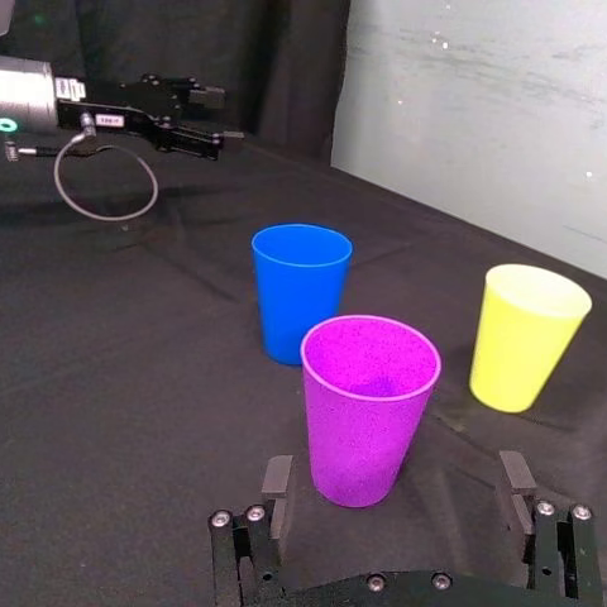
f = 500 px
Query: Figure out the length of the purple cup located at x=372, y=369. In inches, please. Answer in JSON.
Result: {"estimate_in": 3.6}
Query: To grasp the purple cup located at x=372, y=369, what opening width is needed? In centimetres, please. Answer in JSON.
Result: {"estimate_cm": 5.4}
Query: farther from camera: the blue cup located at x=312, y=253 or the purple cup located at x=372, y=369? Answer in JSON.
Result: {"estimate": "blue cup"}
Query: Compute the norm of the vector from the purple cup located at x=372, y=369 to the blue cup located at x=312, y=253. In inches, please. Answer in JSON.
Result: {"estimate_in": 4.7}
